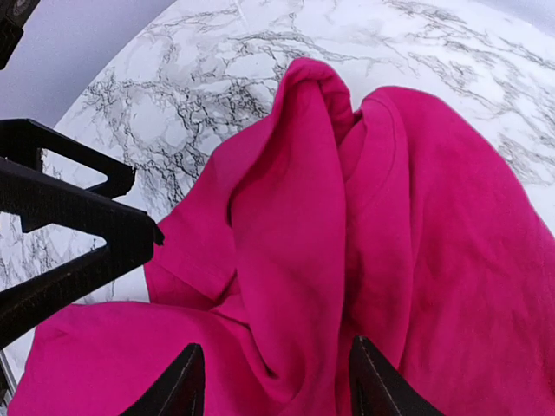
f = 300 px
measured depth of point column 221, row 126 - 26.1 cm
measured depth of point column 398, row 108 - 18.6 cm
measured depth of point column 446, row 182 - 16.9 cm
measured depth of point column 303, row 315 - 13.7 cm
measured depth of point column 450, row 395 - 12.5 cm
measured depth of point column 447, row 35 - 23.8 cm
